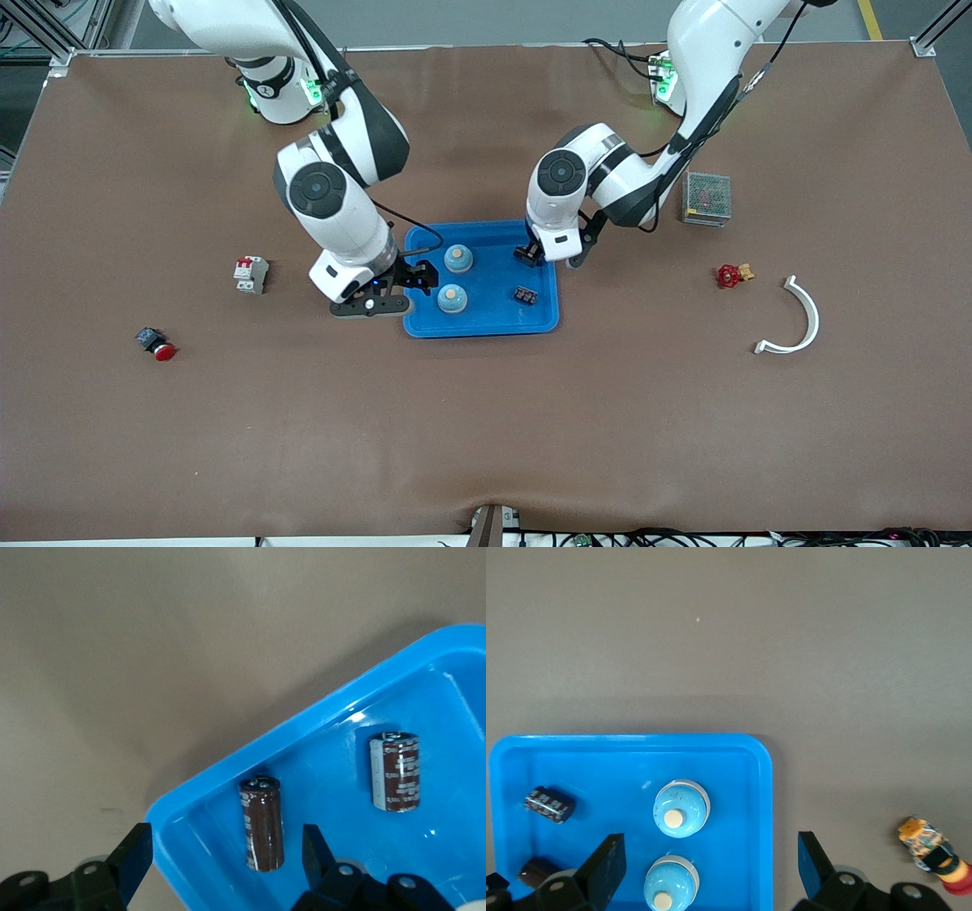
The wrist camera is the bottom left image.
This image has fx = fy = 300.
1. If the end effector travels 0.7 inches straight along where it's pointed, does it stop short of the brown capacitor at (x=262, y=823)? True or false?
true
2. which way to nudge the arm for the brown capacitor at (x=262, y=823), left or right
Right, as far as I can tell.
